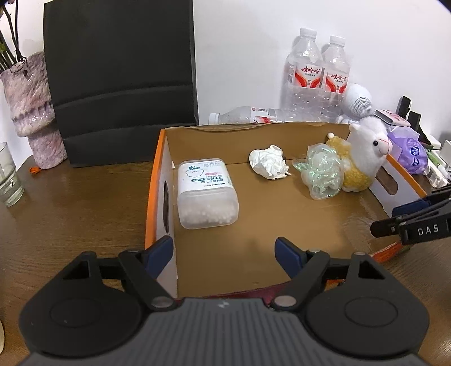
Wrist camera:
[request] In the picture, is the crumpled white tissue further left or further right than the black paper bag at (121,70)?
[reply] Right
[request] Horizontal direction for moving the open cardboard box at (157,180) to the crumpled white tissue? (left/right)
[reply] Right
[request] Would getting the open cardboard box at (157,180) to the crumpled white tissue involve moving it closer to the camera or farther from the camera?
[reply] Farther
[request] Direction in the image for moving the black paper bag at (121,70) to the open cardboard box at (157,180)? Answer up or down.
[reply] Down
